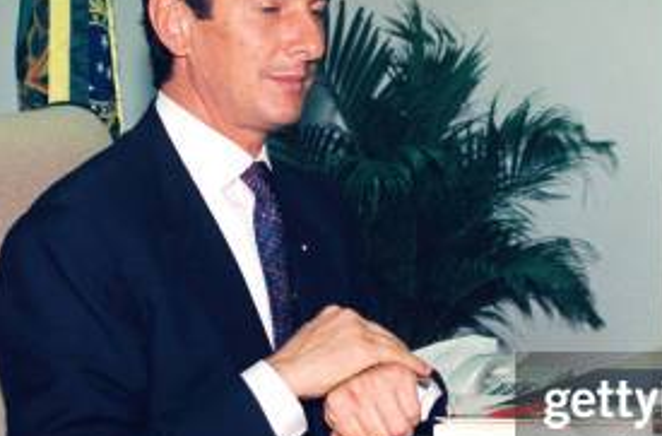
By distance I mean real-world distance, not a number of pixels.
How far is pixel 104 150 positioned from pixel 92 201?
0.51 feet

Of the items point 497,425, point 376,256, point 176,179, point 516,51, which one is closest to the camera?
point 497,425

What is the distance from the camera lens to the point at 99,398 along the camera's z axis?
176 centimetres

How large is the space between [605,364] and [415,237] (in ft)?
6.12

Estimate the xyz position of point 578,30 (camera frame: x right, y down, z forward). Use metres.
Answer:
(0.77, -0.58, 4.98)

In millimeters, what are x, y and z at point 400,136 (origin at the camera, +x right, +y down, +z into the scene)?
(185, -216, 4254)

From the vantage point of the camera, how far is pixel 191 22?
2132 millimetres

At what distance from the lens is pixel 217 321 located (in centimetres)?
189

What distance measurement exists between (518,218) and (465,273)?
75cm

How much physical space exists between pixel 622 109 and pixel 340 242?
277 cm

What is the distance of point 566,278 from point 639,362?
181 centimetres

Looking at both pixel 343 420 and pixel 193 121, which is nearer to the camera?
pixel 343 420

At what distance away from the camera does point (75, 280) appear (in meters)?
1.81

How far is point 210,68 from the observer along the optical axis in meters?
2.11

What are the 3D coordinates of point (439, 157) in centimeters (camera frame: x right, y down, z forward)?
(28, -16, 416)

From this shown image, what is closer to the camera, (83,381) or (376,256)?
(83,381)

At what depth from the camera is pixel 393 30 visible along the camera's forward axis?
507 cm

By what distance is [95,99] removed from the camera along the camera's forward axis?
331 cm

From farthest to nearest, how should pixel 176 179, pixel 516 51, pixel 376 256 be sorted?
pixel 516 51
pixel 376 256
pixel 176 179

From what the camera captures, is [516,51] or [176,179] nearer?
[176,179]

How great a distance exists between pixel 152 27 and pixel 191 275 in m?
0.42

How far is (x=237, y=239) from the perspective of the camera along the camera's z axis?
82.1 inches

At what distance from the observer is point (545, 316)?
17.0 ft
